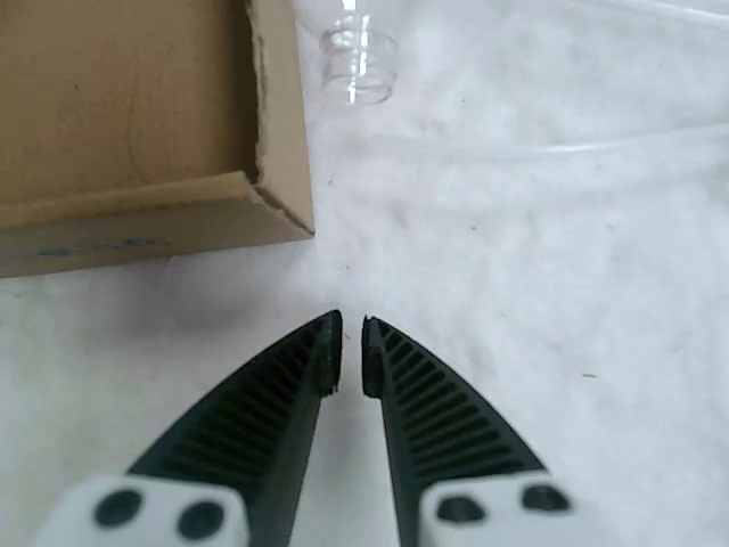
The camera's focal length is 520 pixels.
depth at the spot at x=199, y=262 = 7.0 inches
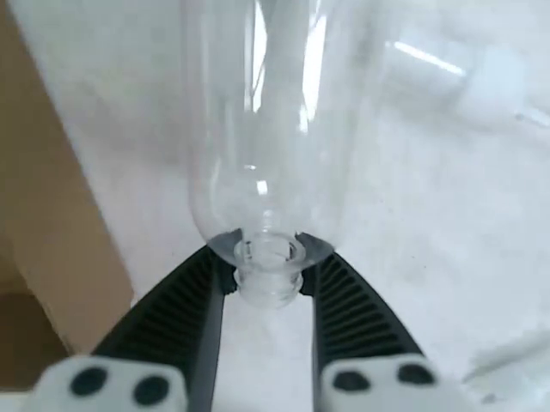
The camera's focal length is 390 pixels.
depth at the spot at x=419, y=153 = 5.8 inches
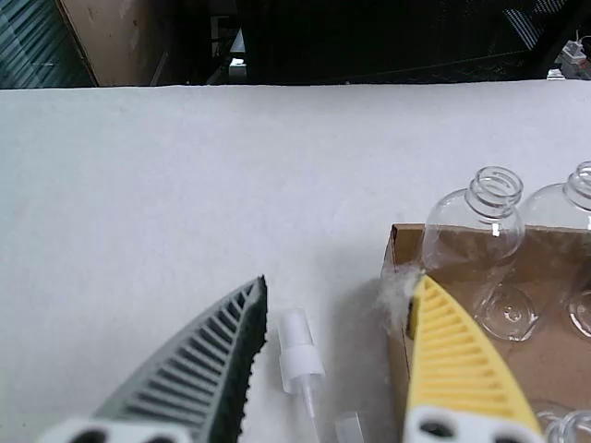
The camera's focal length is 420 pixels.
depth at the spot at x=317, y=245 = 10.6 inches
